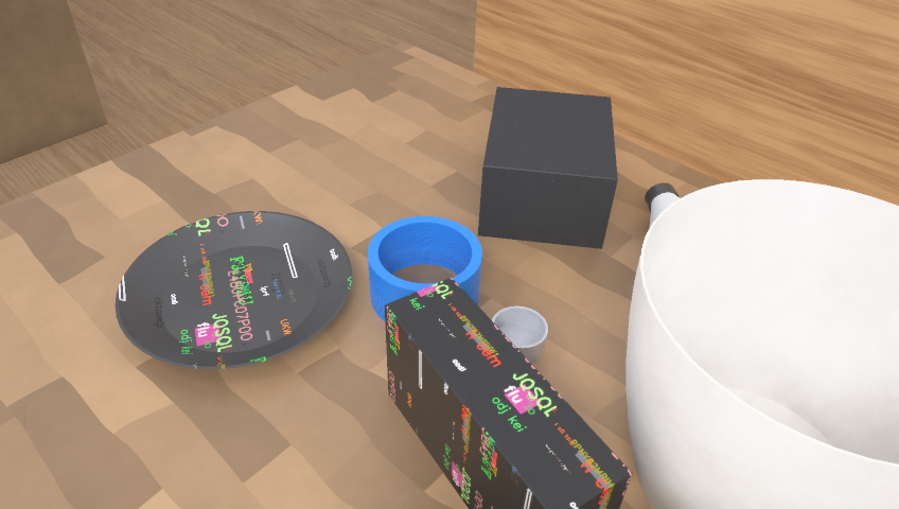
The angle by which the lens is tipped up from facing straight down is 49°.
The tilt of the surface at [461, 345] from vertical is 90°.
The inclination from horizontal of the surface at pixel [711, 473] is 82°.
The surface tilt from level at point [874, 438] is 75°.
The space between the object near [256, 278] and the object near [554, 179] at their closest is 13 cm.
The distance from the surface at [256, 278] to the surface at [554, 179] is 27 cm.
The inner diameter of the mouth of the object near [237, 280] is 18 cm.
